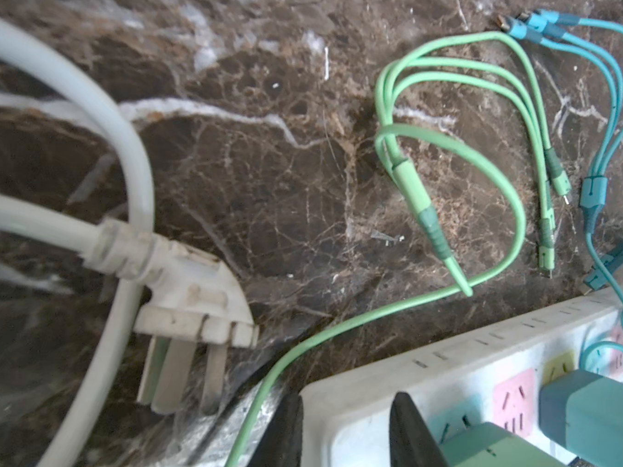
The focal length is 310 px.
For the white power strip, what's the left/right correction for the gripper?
5.6 cm to the right, more or less.
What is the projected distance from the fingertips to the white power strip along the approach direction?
3.1 cm or so.
